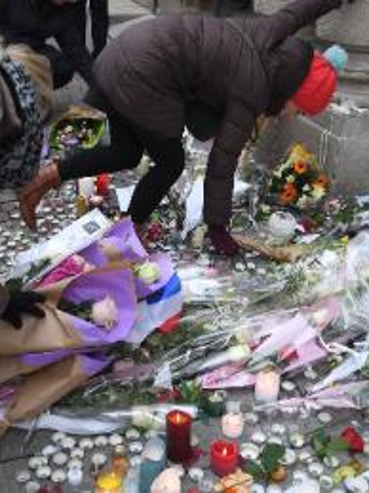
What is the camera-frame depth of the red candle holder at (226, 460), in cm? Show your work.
Opposite edges: (223, 438), (223, 477)
Real span across the line of sight ≈ 11.9 cm
Apparent span = 477 - 438 = 39 px
Focal length ≈ 740 px
Distance = focal length × real span / apparent span = 740 × 11.9 / 39 = 225.8 cm
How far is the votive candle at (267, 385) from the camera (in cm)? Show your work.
Opposite edges: (267, 369), (267, 402)
Real span across the line of sight ≈ 11.9 cm
Apparent span = 402 - 369 = 33 px
Distance = focal length × real span / apparent span = 740 × 11.9 / 33 = 266.8 cm
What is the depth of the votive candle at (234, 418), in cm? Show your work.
Opposite edges: (233, 401), (233, 438)
Real span across the line of sight ≈ 12.7 cm
Apparent span = 438 - 401 = 37 px
Distance = focal length × real span / apparent span = 740 × 12.7 / 37 = 254.0 cm
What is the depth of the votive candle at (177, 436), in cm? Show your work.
Opposite edges: (178, 409), (180, 464)
Real span across the line of sight ≈ 17.4 cm
Apparent span = √((180 - 178)² + (464 - 409)²) = 55 px
Distance = focal length × real span / apparent span = 740 × 17.4 / 55 = 234.1 cm
